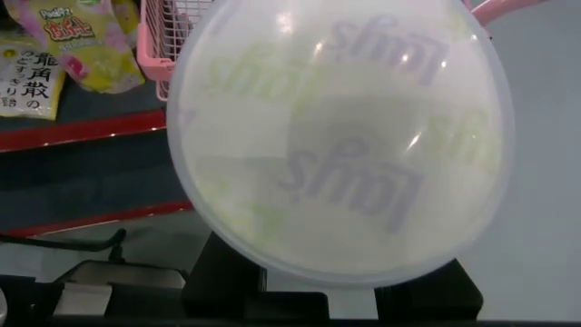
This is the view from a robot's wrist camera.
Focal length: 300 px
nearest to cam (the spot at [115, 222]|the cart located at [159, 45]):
the cart located at [159, 45]
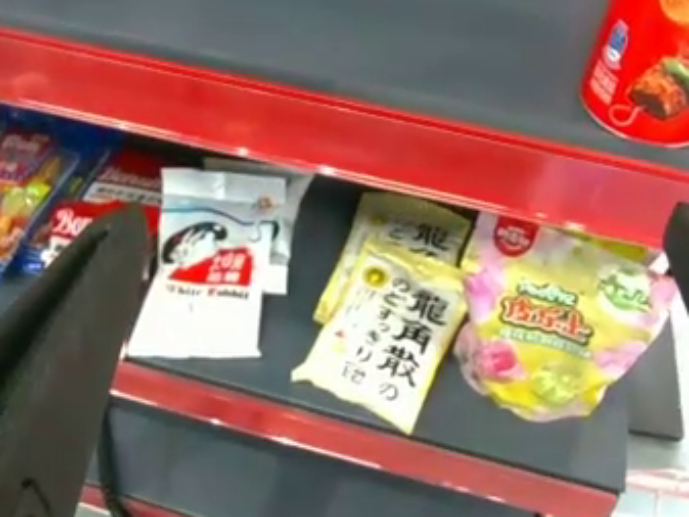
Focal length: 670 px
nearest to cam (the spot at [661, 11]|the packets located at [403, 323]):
the spot at [661, 11]
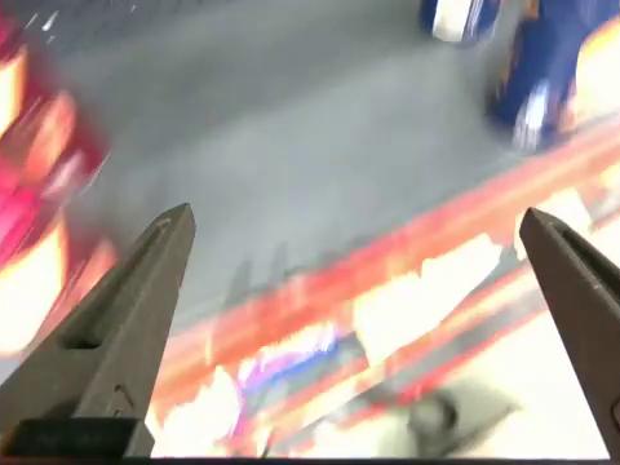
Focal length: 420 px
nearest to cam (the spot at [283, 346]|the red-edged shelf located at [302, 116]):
the spot at [283, 346]
